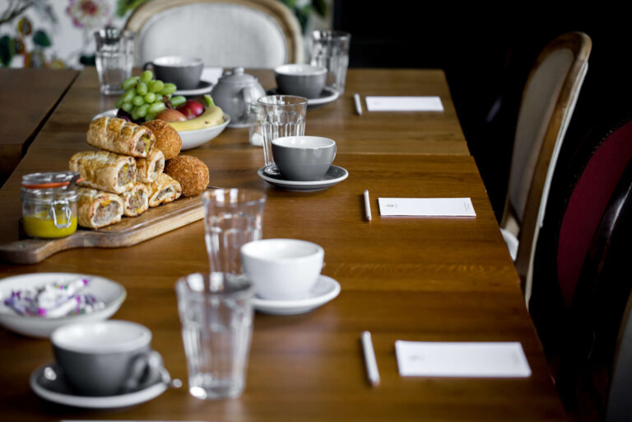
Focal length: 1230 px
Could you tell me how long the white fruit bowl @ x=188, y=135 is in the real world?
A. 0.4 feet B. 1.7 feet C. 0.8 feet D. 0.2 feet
C
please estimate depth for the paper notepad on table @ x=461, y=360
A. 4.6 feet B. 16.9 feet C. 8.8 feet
A
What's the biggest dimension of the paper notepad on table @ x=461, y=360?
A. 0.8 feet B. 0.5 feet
B
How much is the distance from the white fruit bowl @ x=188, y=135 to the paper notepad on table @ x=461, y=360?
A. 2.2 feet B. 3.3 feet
B
